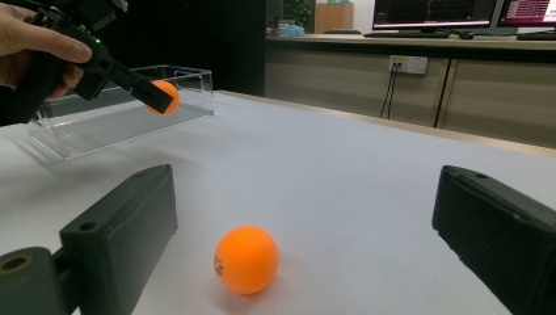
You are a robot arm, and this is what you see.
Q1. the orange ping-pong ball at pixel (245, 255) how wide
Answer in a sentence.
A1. From the image, the width of the orange ping-pong ball at pixel (245, 255) is estimated at 38 mm.

